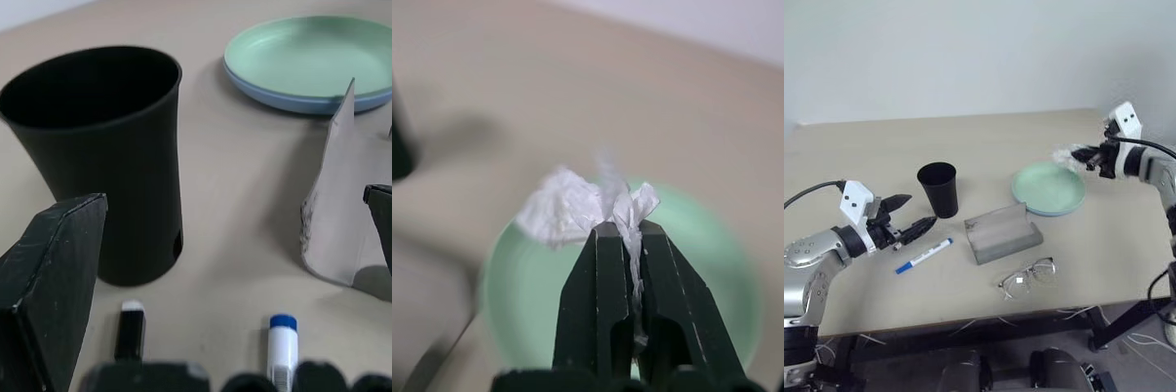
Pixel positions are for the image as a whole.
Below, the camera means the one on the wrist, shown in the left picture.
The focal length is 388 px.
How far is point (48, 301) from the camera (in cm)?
6.5
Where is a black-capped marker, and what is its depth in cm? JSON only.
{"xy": [130, 328], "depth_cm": 18.0}
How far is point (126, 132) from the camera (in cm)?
14.7
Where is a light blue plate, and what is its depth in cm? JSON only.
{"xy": [276, 98], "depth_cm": 32.7}
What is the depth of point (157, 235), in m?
0.19
